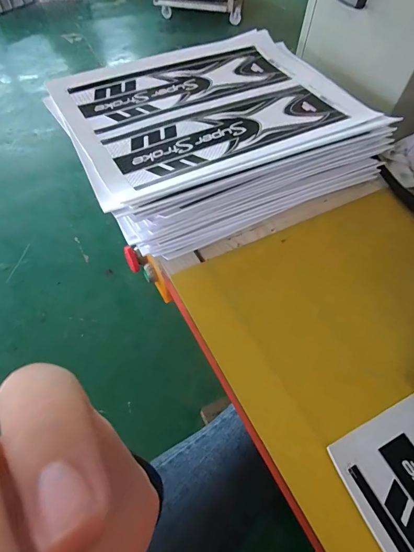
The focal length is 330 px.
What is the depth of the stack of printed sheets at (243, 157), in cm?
42.0
